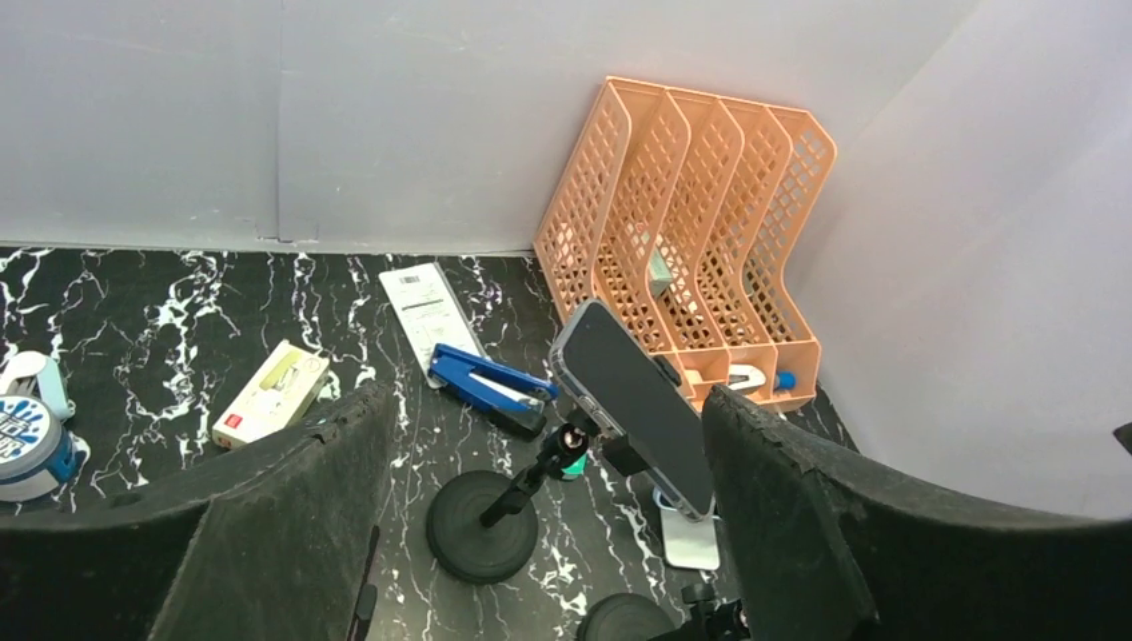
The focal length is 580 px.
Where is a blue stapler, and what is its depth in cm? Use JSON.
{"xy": [461, 370], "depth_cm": 65.3}
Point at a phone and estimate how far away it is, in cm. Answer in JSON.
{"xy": [606, 373], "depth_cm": 35.4}
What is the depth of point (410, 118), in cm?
62.4
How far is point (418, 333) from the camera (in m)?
0.693
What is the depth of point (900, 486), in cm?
8.1
